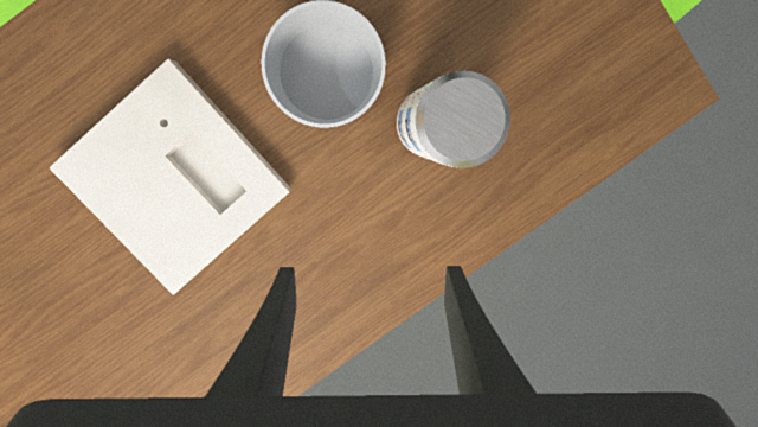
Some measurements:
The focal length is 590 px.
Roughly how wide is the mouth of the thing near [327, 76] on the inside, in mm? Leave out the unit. 77
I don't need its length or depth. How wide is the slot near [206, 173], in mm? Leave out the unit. 27
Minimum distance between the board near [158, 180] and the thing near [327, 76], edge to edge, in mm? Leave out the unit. 41
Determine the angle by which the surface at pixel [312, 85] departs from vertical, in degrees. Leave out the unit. 90
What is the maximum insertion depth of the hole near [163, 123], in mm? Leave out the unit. 8
